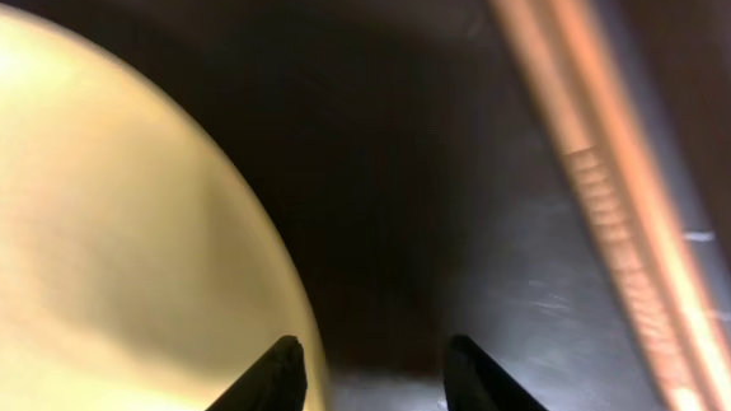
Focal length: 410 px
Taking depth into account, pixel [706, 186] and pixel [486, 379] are 2.6 inches apart.
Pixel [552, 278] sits 3.8 inches from the camera.
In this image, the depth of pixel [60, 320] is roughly 4.2 inches.
